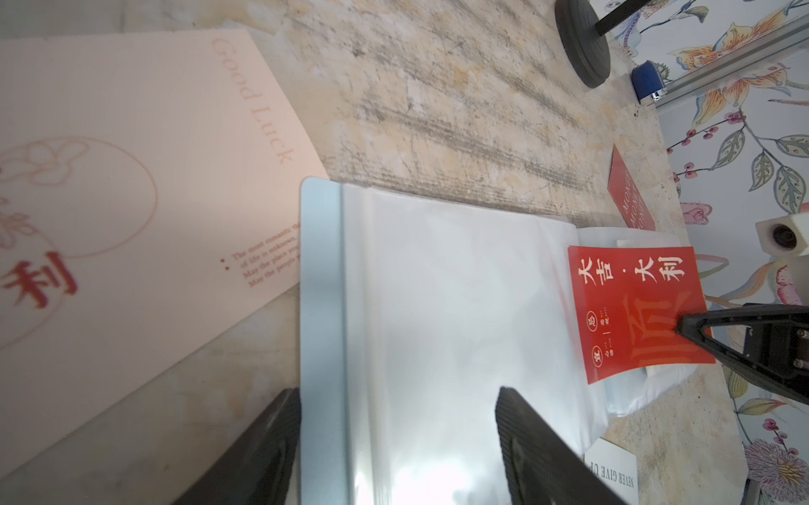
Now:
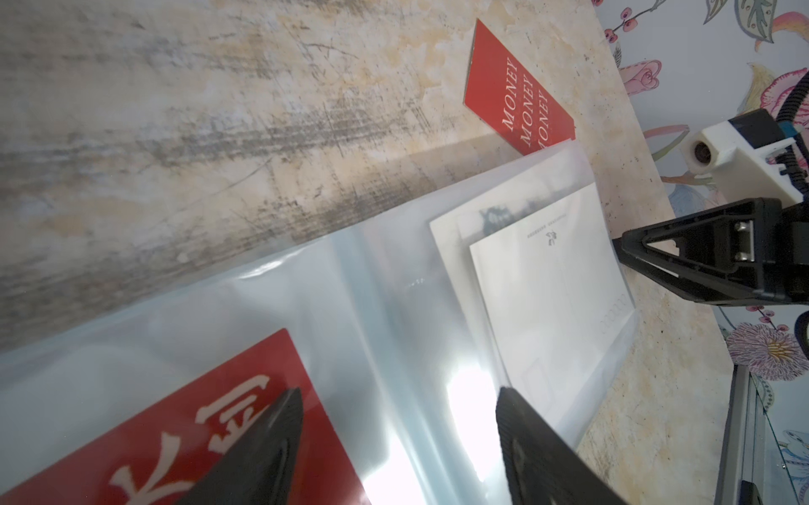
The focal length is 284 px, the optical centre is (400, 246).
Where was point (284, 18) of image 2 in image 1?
[553, 121]
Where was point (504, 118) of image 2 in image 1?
[624, 205]
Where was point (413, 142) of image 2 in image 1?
[589, 198]
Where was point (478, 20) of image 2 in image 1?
[614, 144]
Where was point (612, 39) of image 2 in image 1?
[675, 180]
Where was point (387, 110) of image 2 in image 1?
[581, 178]
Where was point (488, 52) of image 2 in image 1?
[618, 164]
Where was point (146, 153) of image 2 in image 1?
[523, 164]
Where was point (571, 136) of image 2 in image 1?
[653, 233]
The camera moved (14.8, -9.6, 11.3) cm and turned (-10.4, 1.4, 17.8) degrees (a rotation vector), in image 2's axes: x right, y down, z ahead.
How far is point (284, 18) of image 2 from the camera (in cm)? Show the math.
In image 1: (553, 121)
Lens distortion: small, but non-square pixels can throw off triangulation
Depth by eye ≈ 13.6 cm
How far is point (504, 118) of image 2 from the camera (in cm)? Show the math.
In image 1: (624, 205)
Lens distortion: small
Without the rotation = (624, 205) rotated by (10.4, -1.4, -17.8) degrees = (595, 82)
Parallax in x = 595 - 504 = 91 px
Pixels from centre = 595 - 400 = 195 px
Depth = (focal length · move right - pixels from centre · move ahead) / parallax = (284 · 14.8 - 195 · 11.3) / 91 = (4203.2 - 2203.5) / 91 = 1999.7 / 91 = 22.0 cm
